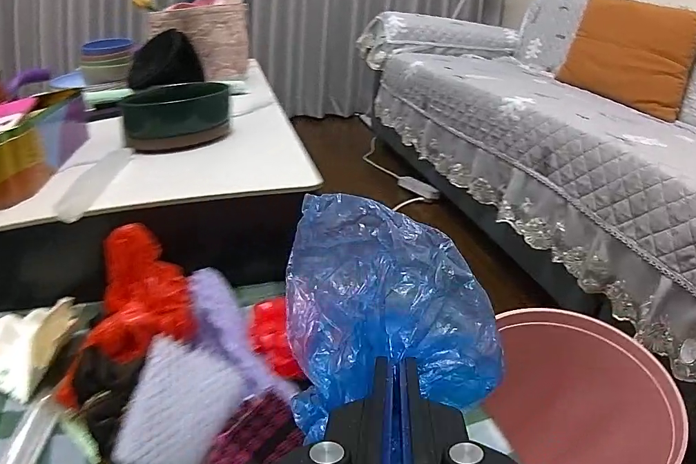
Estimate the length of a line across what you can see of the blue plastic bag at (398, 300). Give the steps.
True size ≈ 6.8 cm
Opposite edges: (287, 324), (478, 283)
Apparent size = √((478 - 287)² + (324 - 283)²) = 195 px
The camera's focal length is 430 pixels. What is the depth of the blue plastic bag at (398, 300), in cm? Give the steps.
Depth = focal length · true size / apparent size = 430 · 6.8 / 195 = 15.0 cm
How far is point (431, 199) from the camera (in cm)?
134.5
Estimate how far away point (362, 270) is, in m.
0.14
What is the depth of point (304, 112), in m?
2.15
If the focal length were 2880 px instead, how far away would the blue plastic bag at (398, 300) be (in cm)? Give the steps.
Depth = focal length · true size / apparent size = 2880 · 6.8 / 195 = 100.4 cm
